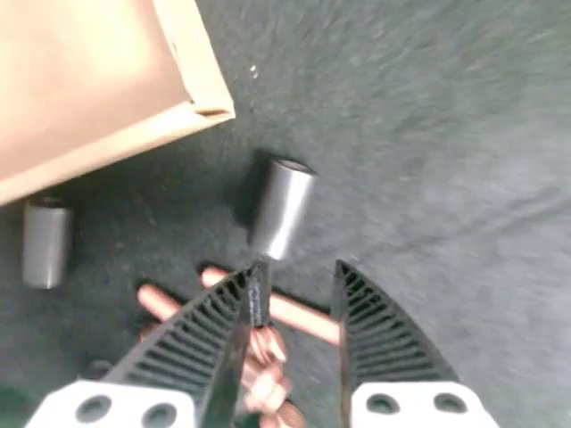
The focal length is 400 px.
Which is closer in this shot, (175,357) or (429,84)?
(175,357)

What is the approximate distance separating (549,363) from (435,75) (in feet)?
0.412

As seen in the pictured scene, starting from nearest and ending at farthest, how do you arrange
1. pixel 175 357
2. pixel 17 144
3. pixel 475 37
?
1. pixel 175 357
2. pixel 475 37
3. pixel 17 144

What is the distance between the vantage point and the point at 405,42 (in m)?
0.137

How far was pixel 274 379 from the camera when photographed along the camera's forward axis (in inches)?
6.59

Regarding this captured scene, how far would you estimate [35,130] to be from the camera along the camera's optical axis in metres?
0.163

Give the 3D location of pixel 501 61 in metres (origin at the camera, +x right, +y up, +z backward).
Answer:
(0.073, 0.049, -0.135)

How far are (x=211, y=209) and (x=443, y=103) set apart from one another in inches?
3.75

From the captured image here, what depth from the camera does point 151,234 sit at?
17.1cm

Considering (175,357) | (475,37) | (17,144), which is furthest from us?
(17,144)

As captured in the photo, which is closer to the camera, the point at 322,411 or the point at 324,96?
the point at 324,96

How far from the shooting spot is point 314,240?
0.533ft

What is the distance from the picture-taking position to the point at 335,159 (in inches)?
5.96

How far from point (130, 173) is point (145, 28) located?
0.055m

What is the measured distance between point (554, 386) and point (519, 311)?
40 mm

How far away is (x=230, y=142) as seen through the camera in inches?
6.09

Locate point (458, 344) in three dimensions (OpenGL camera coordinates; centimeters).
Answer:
(7.3, -5.6, -16.8)

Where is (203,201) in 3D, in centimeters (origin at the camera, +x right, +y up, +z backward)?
(-3.1, 0.3, -16.4)

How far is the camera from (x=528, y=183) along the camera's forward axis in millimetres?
145

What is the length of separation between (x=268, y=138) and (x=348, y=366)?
0.091 metres

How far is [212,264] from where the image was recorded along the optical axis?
0.172m

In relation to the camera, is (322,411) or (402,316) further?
(322,411)

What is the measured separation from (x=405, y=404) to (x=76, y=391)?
0.200 feet
